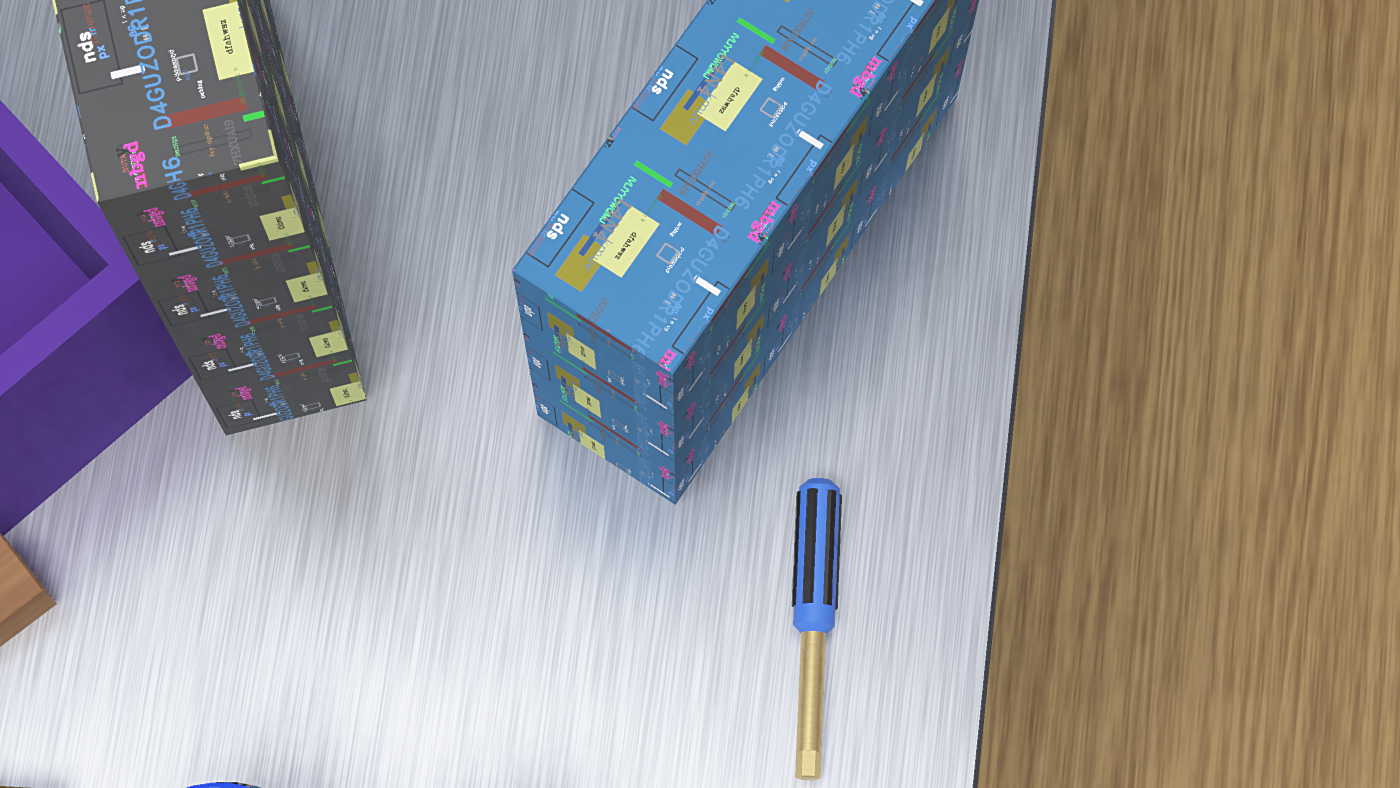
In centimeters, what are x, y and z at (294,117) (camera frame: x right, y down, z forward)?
(-15.6, -10.7, 118.0)

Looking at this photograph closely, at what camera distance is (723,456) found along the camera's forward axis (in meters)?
1.19

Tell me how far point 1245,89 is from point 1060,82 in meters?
0.13

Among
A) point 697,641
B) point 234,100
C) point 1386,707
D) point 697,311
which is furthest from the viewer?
point 1386,707

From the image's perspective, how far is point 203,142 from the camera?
36.70 inches

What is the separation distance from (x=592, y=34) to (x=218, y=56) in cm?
31.4

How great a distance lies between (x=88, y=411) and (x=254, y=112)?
0.798 feet

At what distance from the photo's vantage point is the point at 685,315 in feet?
3.32

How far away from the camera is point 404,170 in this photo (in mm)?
1217

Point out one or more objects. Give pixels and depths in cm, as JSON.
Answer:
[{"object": "box", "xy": [725, 216], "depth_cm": 102.1}]

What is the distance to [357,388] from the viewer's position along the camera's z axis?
1172mm

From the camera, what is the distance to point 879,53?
1.04 meters

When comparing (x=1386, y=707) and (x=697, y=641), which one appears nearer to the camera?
(x=697, y=641)

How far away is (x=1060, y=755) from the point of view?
2029 millimetres

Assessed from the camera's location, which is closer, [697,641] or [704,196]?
[704,196]

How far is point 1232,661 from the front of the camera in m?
2.05

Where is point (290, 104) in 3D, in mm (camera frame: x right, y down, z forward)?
(-157, -111, 1172)

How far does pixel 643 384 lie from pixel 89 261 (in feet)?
0.76
